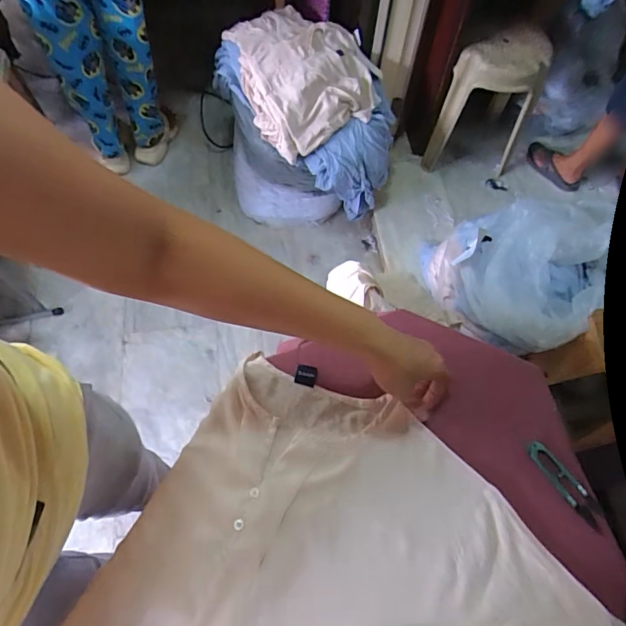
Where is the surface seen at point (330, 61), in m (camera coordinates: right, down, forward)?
(0.051, -0.753, 1.310)

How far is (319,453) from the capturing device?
49.5 cm

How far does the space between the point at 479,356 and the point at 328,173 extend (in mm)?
949

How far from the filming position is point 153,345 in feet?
4.642

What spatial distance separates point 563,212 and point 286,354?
3.405ft

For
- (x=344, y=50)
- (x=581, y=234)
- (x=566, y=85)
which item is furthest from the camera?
(x=566, y=85)

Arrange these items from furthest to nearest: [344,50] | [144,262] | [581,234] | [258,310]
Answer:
[344,50] → [581,234] → [258,310] → [144,262]

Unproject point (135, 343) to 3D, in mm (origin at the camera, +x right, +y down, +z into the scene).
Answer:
(-570, 97, 1423)

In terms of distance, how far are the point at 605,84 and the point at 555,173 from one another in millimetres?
347

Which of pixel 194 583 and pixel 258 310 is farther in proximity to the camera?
pixel 194 583

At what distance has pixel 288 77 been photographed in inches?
50.51

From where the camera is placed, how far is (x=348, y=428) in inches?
20.12

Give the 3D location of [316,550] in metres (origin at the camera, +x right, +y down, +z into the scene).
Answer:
(0.003, 0.237, 0.444)

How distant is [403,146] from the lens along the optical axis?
5.732ft

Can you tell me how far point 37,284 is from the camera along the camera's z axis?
1.400 m

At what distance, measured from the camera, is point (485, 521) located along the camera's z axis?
451 mm

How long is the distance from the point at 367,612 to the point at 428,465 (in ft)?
0.495

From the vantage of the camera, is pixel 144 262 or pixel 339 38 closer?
pixel 144 262

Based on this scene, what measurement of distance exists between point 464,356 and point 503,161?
1432 millimetres

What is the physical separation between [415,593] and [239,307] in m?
0.317

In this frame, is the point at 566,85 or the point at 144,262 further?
the point at 566,85

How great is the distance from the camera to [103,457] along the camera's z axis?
0.501 m

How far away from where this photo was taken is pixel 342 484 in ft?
1.570
